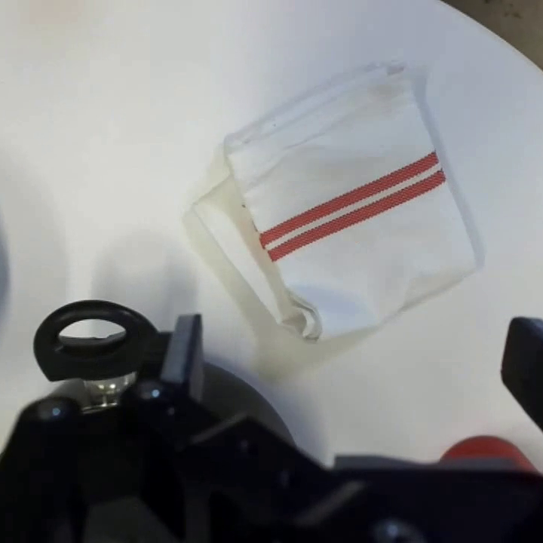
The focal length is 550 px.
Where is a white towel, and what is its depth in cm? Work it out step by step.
Position in the image: (355, 246)
Opposite edges: (281, 108), (393, 313)
Apparent size = √((393 - 281)² + (313 - 108)²) = 234 px
Real size ≈ 18.6 cm
Depth = focal length × real size / apparent size = 550 × 18.6 / 234 = 43.7 cm
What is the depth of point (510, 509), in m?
0.088
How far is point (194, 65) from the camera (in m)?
0.403
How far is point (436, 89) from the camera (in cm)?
40.2
